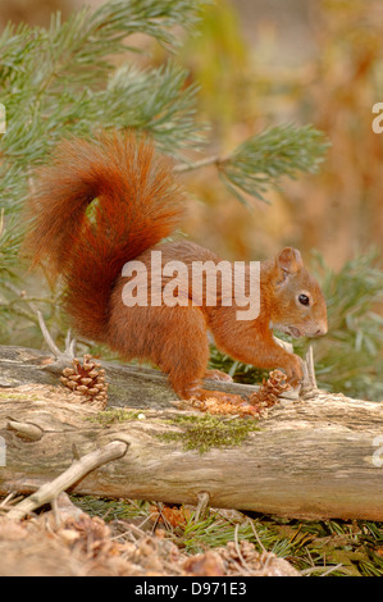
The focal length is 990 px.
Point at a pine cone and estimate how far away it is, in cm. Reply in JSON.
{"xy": [87, 381], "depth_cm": 81.2}
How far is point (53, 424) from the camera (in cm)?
75.7
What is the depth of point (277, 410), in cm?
79.4
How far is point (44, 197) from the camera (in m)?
0.882
